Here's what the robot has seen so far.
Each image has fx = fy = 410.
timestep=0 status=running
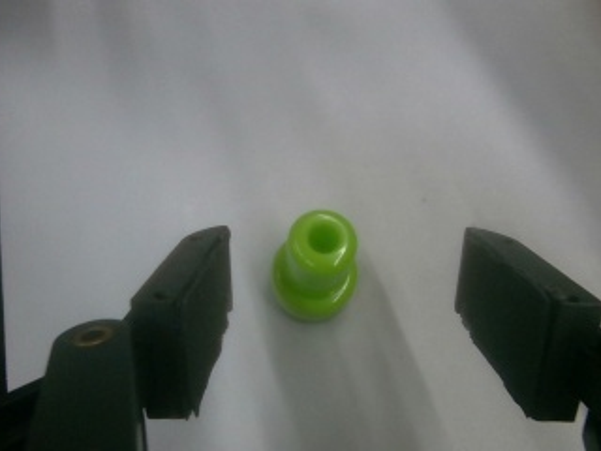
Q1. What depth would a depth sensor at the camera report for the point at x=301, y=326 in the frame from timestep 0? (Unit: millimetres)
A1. 129 millimeters

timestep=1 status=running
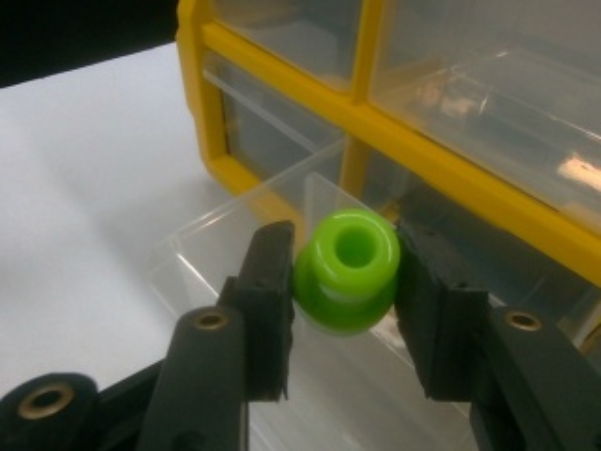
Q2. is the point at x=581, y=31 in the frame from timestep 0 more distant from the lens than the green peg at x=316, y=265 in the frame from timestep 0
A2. yes

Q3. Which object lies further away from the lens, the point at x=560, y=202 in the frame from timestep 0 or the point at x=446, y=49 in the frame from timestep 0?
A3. the point at x=446, y=49 in the frame from timestep 0

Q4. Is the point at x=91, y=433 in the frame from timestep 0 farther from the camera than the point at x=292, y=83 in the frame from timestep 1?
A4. no

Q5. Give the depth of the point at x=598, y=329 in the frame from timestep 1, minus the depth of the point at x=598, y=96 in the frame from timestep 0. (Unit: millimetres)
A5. -41 millimeters

